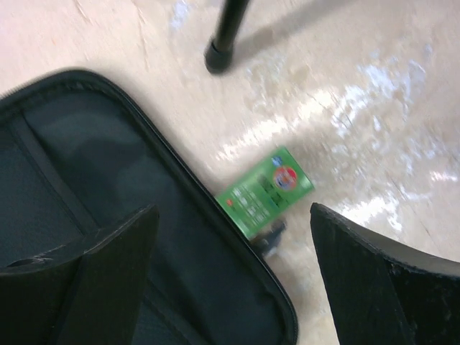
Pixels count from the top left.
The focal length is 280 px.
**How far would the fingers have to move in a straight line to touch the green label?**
0.047 metres

